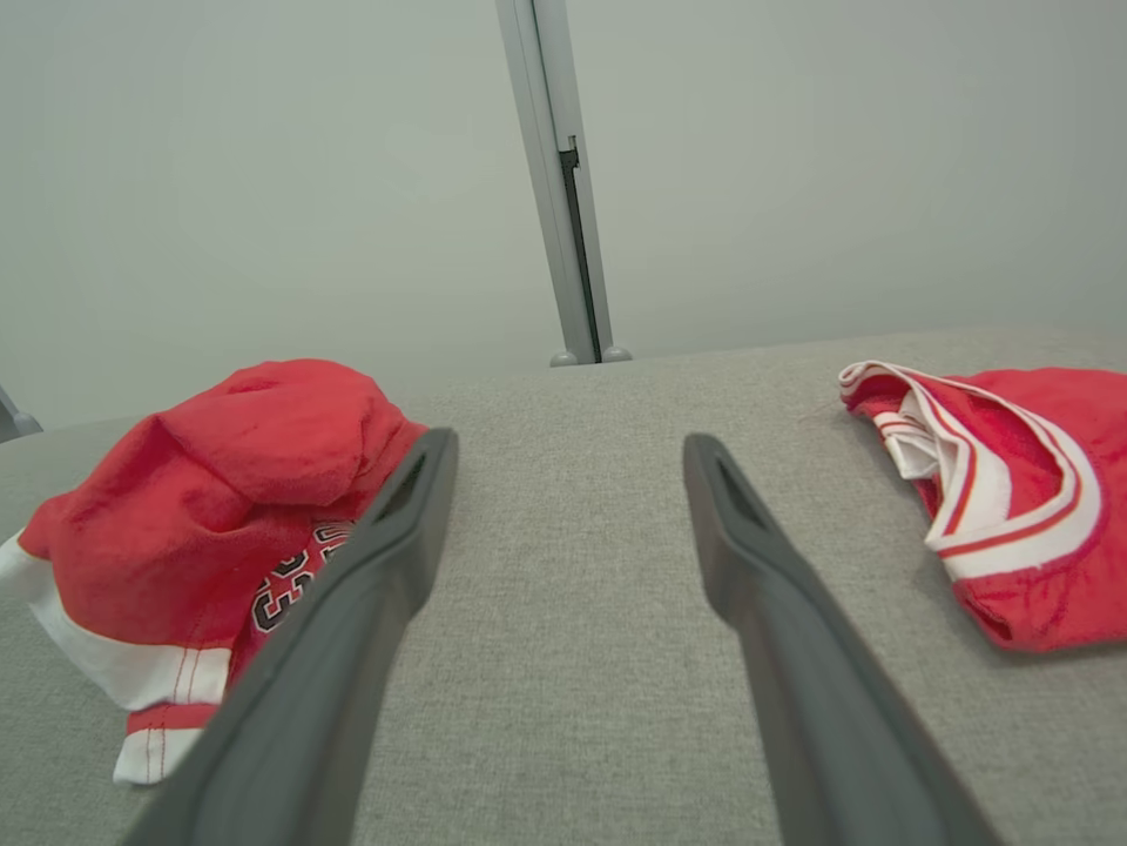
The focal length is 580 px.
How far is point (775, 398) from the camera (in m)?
0.358
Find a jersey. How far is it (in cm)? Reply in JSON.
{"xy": [1119, 494], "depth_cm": 21.8}
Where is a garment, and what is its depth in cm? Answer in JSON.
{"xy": [229, 494], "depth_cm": 22.4}
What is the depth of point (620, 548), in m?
0.264
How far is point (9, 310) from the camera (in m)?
0.847
